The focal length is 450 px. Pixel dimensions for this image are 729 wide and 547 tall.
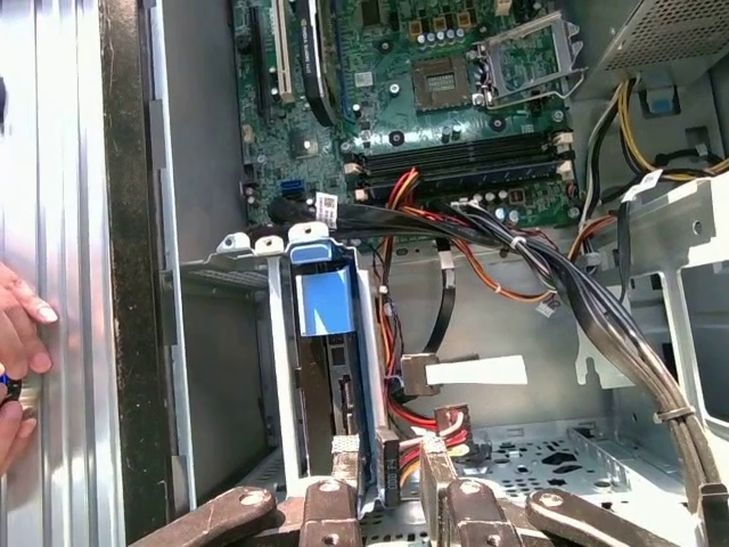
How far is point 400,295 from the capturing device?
0.345 meters

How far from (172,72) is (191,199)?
67mm

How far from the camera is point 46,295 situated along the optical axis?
38.2 cm

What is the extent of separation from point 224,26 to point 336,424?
31.7 centimetres

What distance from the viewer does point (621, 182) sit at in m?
0.327

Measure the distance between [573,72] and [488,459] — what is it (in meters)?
0.265

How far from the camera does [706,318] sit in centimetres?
21.3

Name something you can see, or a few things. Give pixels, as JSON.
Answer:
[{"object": "silver bay walls", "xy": [278, 388]}, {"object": "disk wire", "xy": [388, 454]}]

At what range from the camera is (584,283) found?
238 mm

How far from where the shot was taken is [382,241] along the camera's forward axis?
0.934ft

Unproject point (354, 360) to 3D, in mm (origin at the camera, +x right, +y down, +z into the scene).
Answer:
(-3, 36, 198)

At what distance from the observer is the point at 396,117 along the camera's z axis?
34.2 cm

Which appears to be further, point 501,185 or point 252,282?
point 501,185

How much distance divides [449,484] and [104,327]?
35.2 centimetres

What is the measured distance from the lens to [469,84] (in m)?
0.336

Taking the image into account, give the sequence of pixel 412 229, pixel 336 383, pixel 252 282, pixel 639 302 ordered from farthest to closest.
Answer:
1. pixel 639 302
2. pixel 252 282
3. pixel 412 229
4. pixel 336 383

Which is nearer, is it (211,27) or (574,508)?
(574,508)

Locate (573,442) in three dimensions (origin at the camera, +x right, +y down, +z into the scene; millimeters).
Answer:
(141, 110, 300)
